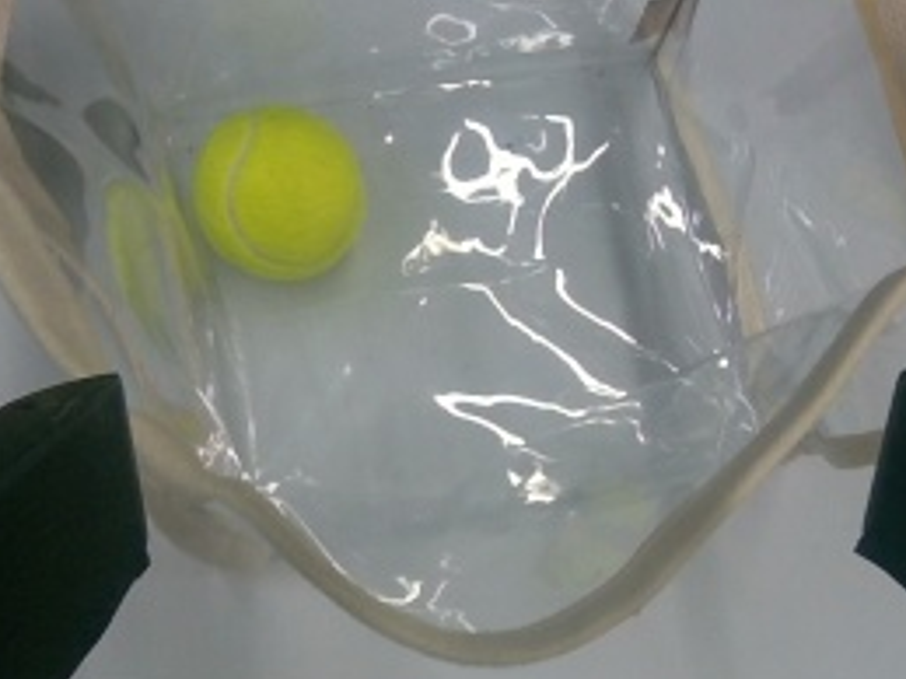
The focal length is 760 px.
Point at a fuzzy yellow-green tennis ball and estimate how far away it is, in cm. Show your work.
Pixel: (278, 180)
Edge pixels: (278, 106), (278, 278)
Size in pixels = 278 - 106 = 172 px
Physical size ≈ 6.5 cm
Depth = focal length * physical size / size in pixels = 760 * 6.5 / 172 = 28.7 cm
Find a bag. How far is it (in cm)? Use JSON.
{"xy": [624, 313], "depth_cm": 34.4}
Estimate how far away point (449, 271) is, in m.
0.345
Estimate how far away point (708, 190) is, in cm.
35.6
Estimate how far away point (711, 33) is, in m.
0.337
